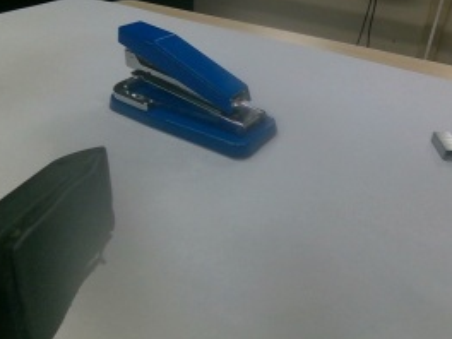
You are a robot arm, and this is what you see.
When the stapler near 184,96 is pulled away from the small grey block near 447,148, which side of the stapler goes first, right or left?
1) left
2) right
1
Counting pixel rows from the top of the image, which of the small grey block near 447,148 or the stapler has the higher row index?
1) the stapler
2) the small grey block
2
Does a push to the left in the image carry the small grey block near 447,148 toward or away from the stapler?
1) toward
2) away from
1
